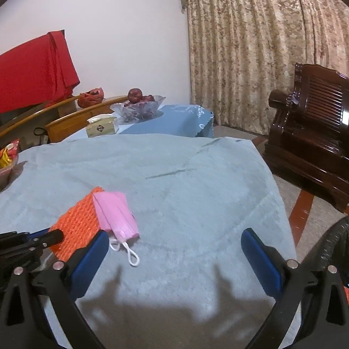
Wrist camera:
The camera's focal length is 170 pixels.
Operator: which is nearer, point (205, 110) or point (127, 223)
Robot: point (127, 223)
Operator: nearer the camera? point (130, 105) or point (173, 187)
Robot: point (173, 187)
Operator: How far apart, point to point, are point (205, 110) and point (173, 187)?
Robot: 78.7 cm
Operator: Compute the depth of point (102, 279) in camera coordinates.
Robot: 14.5 cm
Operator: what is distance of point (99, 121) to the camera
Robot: 56.0 cm
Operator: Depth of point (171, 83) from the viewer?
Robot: 206.0 cm
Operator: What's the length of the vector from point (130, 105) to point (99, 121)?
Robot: 18.7 cm
